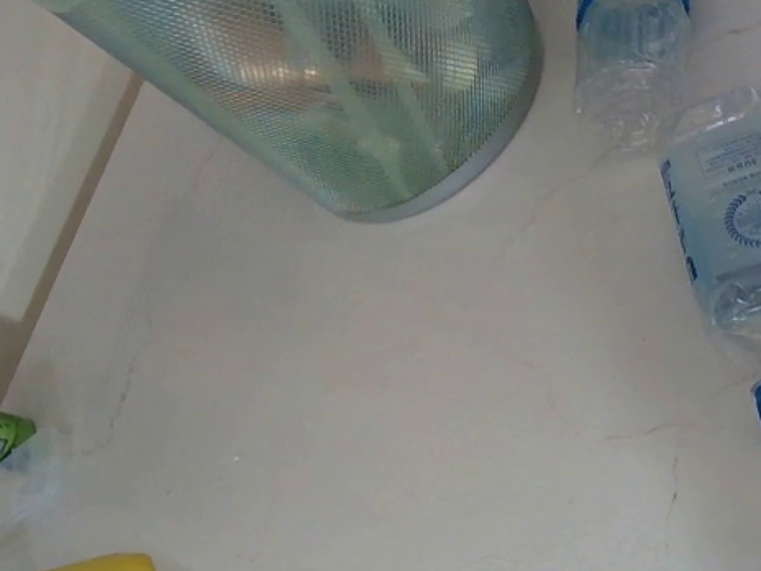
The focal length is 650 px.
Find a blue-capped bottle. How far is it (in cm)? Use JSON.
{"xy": [635, 27], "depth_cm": 36.3}
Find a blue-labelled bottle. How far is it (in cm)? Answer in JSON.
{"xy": [758, 260], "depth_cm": 26.9}
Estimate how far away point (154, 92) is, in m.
0.726
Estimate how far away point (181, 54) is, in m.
0.322
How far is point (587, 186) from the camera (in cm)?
39.2
